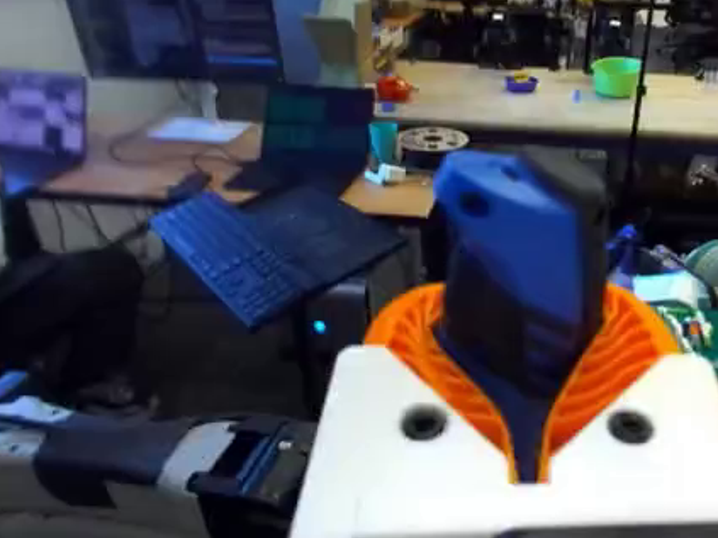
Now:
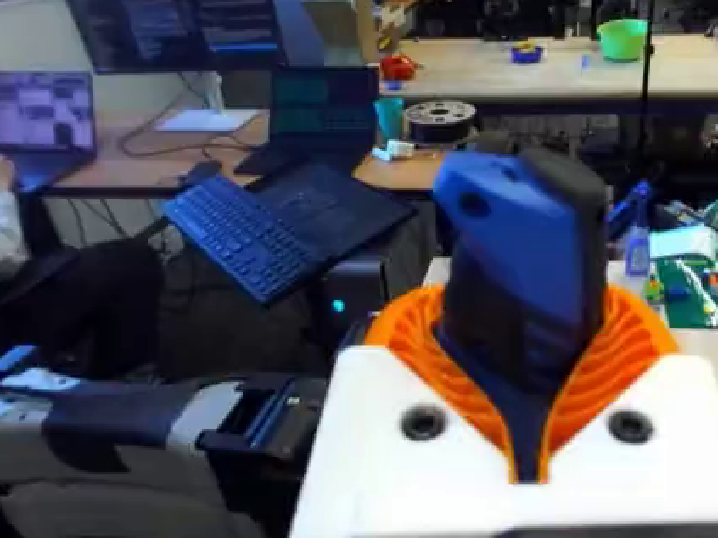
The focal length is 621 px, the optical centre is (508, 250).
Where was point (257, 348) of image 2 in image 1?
[232, 362]
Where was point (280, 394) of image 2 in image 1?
[272, 437]
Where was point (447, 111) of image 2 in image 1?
[440, 138]
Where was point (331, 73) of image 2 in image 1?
[328, 93]
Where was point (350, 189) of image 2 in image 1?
[340, 213]
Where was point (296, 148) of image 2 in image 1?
[287, 166]
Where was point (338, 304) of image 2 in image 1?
[320, 325]
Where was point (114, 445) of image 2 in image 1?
[104, 481]
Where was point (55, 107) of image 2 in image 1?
[46, 108]
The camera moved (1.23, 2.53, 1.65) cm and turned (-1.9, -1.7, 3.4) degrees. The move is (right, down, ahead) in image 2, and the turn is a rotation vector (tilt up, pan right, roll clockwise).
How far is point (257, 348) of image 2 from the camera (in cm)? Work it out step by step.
In image 1: (232, 362)
Lens distortion: small
Corrected for the turn = (232, 362) rotated by (1.9, 1.7, -3.4) degrees = (262, 355)
Disparity in y = 355 - 348 = 7 px, too small to triangulate
Estimated depth ~ 217.9 cm
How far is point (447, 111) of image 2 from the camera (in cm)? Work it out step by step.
In image 1: (440, 138)
Lens distortion: small
Corrected for the turn = (440, 138) rotated by (1.9, 1.7, -3.4) degrees = (451, 121)
Disparity in y = 121 - 111 = 10 px
Pixels from centre = 121 - 250 = -129 px
Depth = (focal length * move down - pixels from centre * move ahead) / disparity = (621 * 2.53 - (-129) * 1.65) / 10 = (1571.13 - (-212.85)) / 10 = 1783.98 / 10 = 178.4 cm
